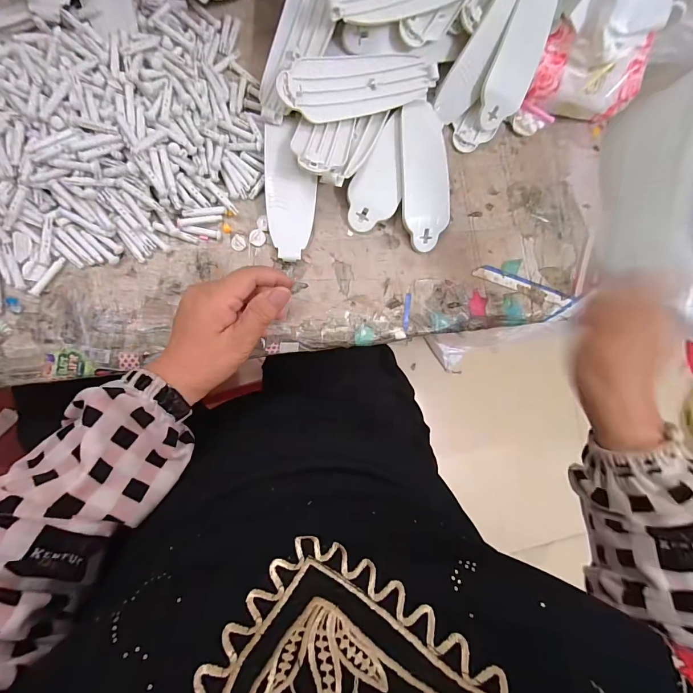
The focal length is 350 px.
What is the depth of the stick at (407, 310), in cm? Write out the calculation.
Endpoints: (408, 292), (405, 332)
True span: about 4.1 cm
Span in pixels = sqrt((408 - 405)^2 + (332 - 292)^2) = 40 px
Distance from the camera = focal length * true span / span in pixels = 350 * 4.1 / 40 = 35.9 cm
